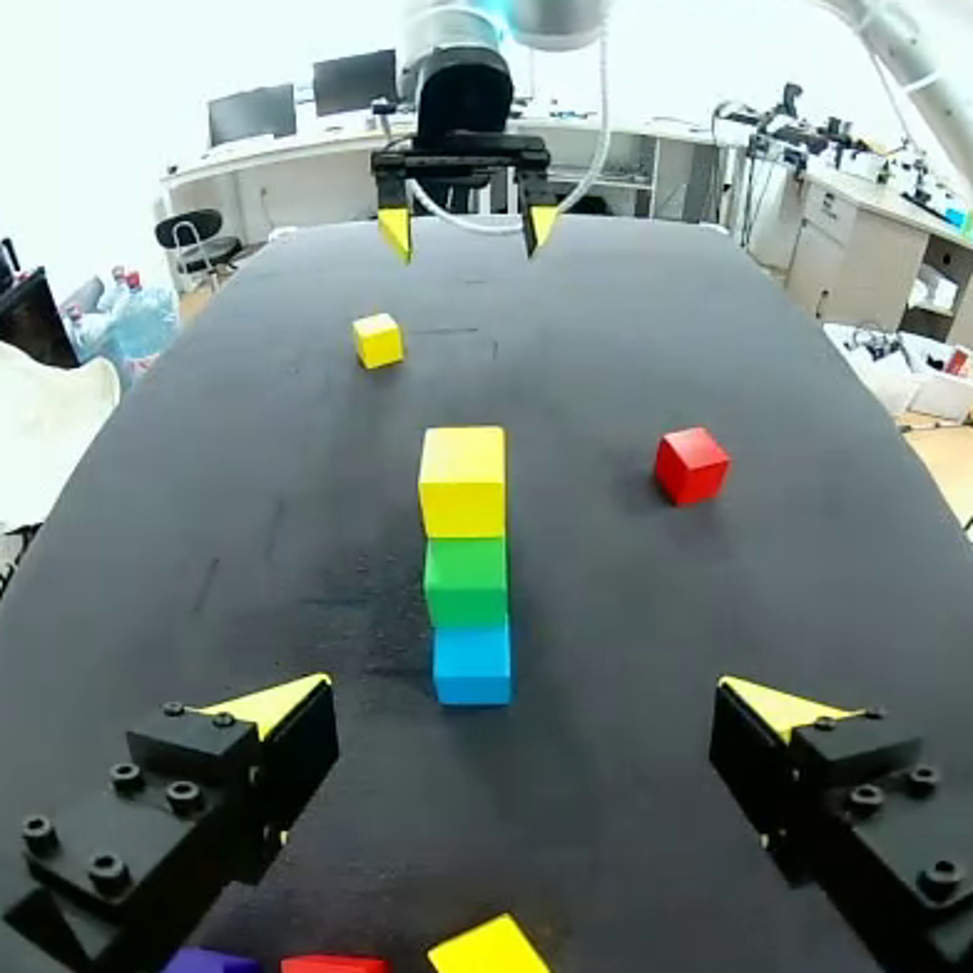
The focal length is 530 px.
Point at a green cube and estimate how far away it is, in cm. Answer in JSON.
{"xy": [466, 571], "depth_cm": 19.5}
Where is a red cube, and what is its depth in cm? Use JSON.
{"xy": [688, 464], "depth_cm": 27.9}
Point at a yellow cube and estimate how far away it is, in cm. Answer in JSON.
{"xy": [461, 459], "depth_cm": 19.5}
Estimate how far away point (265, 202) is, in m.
2.671
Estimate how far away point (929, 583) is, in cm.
25.5
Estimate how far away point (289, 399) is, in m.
0.367
